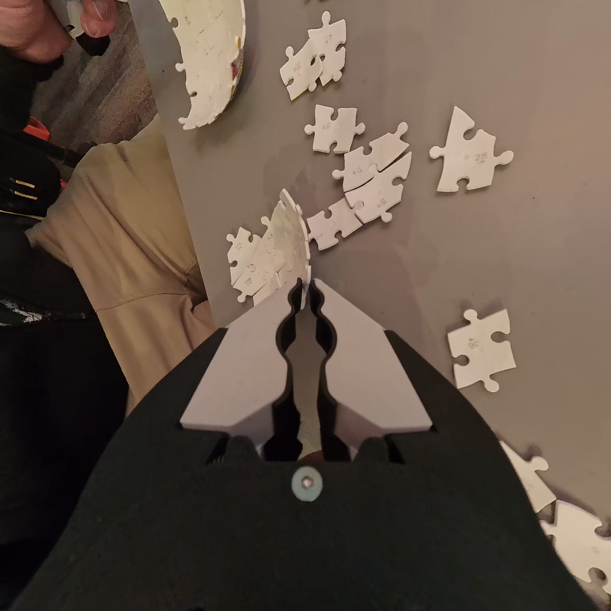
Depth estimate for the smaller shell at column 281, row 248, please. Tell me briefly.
Looking through the camera, the smaller shell at column 281, row 248 is about 17.2 centimeters away.
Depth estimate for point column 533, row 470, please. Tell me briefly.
Looking through the camera, point column 533, row 470 is about 11.5 centimeters away.
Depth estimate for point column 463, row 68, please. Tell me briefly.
Looking through the camera, point column 463, row 68 is about 13.3 centimeters away.
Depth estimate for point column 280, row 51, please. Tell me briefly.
Looking through the camera, point column 280, row 51 is about 18.5 centimeters away.
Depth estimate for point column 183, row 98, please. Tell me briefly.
Looking through the camera, point column 183, row 98 is about 23.1 centimeters away.
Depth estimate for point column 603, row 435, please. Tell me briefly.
Looking through the camera, point column 603, row 435 is about 10.7 centimeters away.
